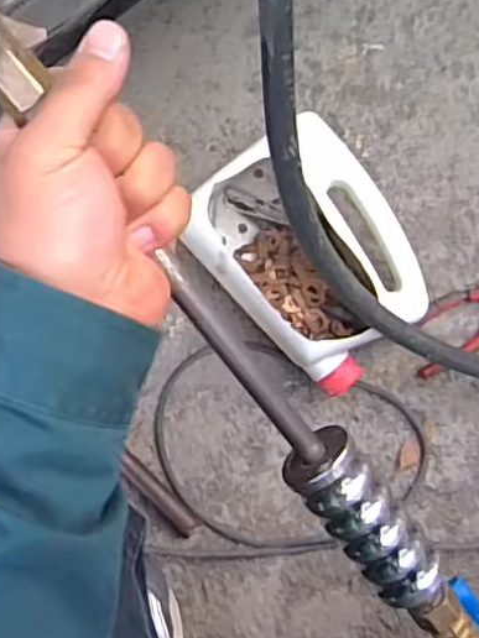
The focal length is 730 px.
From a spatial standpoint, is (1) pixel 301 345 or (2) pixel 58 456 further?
(1) pixel 301 345

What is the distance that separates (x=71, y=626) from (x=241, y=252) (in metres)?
0.473

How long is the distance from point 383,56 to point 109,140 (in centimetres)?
55.0

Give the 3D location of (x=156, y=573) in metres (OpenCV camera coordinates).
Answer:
(-0.078, 0.239, 0.689)

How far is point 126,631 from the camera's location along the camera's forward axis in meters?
0.425

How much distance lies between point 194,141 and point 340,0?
0.732ft

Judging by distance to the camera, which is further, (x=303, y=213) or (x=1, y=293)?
(x=303, y=213)

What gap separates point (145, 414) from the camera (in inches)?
28.64

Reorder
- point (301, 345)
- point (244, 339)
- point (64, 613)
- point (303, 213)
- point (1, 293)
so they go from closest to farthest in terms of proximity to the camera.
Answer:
1. point (1, 293)
2. point (64, 613)
3. point (303, 213)
4. point (301, 345)
5. point (244, 339)

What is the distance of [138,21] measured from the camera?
30.51 inches

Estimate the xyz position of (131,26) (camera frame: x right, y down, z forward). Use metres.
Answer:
(-0.116, -0.315, 0.776)

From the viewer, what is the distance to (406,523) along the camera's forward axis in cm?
39.6

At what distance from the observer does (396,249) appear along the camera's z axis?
27.29 inches

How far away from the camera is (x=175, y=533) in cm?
71.8

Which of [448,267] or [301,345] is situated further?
[448,267]

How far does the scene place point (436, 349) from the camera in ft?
2.184

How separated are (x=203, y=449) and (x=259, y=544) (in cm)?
10.8

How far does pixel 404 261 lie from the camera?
691 millimetres

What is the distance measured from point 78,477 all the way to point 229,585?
46.5cm

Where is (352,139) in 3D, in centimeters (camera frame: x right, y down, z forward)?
(11.9, -19.1, 76.1)

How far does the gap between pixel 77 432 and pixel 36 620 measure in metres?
0.083

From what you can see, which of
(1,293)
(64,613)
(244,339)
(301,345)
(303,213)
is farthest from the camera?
(244,339)

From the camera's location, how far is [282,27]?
1.465 feet
